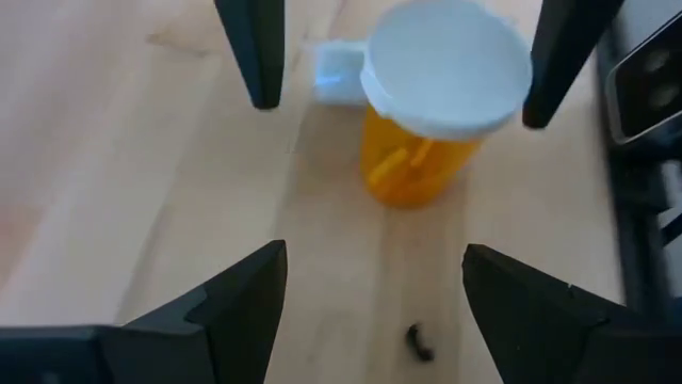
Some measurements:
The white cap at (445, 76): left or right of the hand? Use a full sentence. Aligning the TCP with the white cap at (445, 76) requires a shift to the right.
